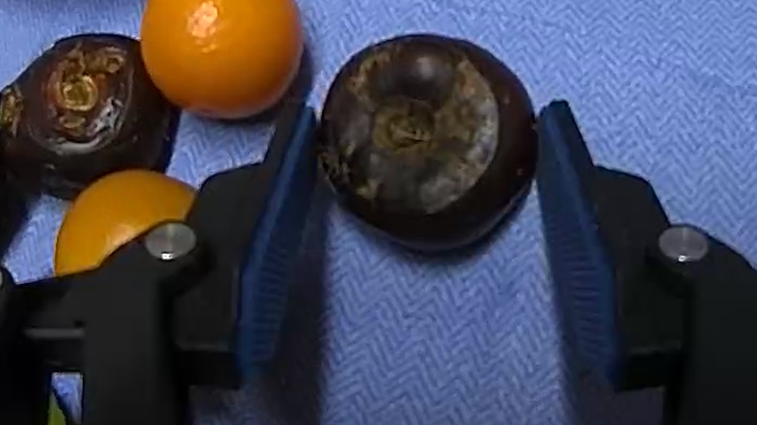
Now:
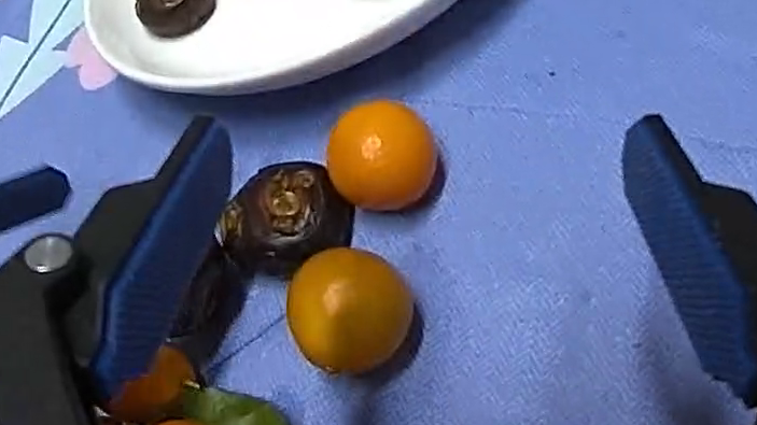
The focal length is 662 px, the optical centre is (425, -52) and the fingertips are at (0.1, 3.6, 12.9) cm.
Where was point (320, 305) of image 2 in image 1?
[91, 253]
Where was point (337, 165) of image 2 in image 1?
[154, 42]
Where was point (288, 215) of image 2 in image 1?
[80, 111]
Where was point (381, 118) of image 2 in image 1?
out of view
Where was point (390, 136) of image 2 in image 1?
[231, 7]
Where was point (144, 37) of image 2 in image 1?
out of view
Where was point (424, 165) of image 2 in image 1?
[281, 57]
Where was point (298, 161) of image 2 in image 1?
[111, 34]
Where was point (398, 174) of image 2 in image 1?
[239, 66]
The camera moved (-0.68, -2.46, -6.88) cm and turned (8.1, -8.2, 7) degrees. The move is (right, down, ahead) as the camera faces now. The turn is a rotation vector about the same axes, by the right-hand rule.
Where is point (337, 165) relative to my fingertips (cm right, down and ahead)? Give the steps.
In image 1: (154, 42)
Lens distortion: too large to triangulate
Depth by eye ≈ 20.2 cm
Right of the camera ≈ -2.8 cm
Down from the camera ≈ 6.9 cm
From the fingertips = (right, down, depth) - fingertips = (-2.8, 6.9, 20.2) - (0.1, 3.6, 12.9) = (-2.9, 3.3, 7.3) cm
Is that point where the fingertips would close? no
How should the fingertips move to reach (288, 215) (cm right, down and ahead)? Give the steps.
In image 1: (80, 111)
Lens distortion: too large to triangulate
Depth by eye ≈ 19.9 cm
Right of the camera ≈ -4.5 cm
Down from the camera ≈ 8.7 cm
From the fingertips = (right, down, depth) - fingertips = (-4.5, 8.7, 19.9) - (0.1, 3.6, 12.9) = (-4.6, 5.1, 7.0) cm
Is that point where the fingertips would close? no
